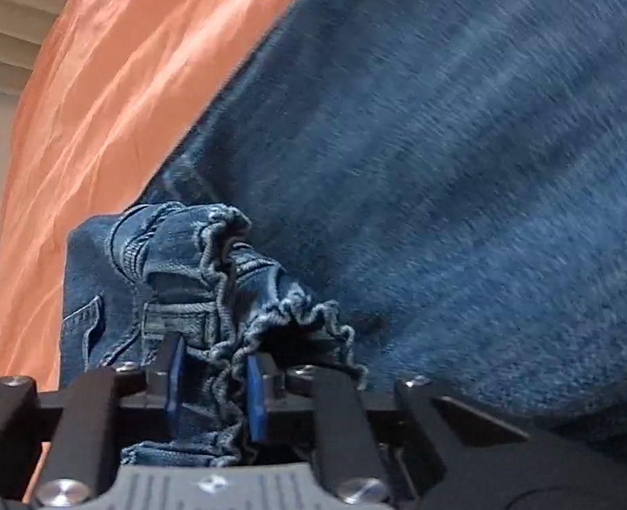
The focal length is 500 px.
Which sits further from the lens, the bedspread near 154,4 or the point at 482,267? the bedspread near 154,4
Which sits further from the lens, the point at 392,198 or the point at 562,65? the point at 392,198
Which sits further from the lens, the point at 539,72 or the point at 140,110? the point at 140,110
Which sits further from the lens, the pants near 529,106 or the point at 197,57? the point at 197,57
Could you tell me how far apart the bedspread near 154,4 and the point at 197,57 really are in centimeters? 13.1 centimetres
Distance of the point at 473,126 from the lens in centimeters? 13.8 centimetres
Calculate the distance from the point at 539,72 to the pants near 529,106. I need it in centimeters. 1.0 centimetres
